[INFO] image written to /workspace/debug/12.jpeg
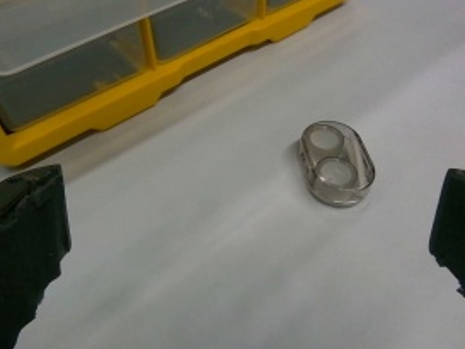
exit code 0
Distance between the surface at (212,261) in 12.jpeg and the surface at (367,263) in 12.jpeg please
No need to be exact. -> 4 in.
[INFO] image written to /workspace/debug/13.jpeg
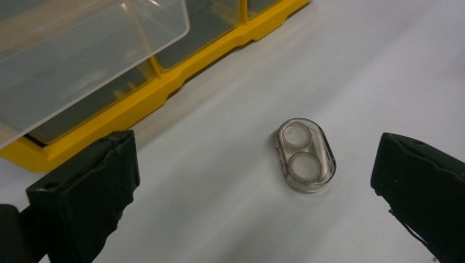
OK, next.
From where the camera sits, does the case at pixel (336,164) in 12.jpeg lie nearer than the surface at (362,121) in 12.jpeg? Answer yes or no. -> Yes.
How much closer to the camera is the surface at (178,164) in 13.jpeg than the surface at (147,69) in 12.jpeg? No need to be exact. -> 3 in.
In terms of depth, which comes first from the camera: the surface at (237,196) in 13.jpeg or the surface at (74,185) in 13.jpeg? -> The surface at (74,185) in 13.jpeg.
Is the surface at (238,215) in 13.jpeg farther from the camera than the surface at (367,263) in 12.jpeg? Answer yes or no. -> No.
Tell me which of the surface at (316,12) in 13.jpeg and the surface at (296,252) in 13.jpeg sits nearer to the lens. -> The surface at (296,252) in 13.jpeg.
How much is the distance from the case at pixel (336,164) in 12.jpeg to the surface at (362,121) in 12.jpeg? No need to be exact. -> 3 in.
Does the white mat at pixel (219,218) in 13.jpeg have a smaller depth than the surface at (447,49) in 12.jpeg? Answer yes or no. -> Yes.
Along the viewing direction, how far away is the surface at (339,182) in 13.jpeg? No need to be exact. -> 8 in.
